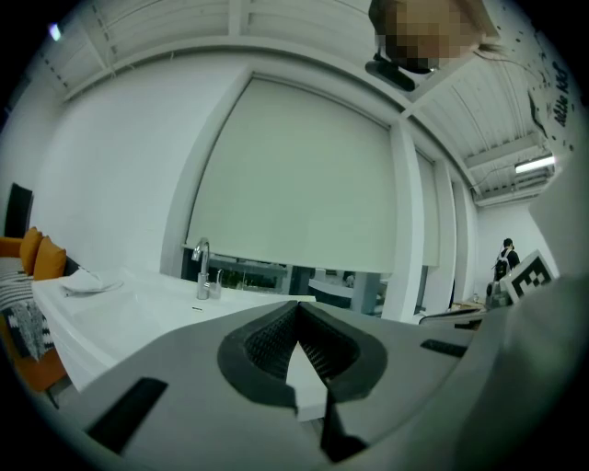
Operator: How far is the spot at pixel (388, 193) from me, looking through this camera? In centimetres, please. Answer in JSON.
Robot: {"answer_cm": 108.7}
Operator: Between the spot at pixel (400, 198) and the spot at pixel (407, 143), how far is it? In centimetres, please. Answer in JSON.
Robot: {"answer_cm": 62.9}
Operator: What distance is the spot at pixel (231, 236) from the camera at? In centimetres, please. Answer in JSON.
Robot: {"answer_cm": 75.4}
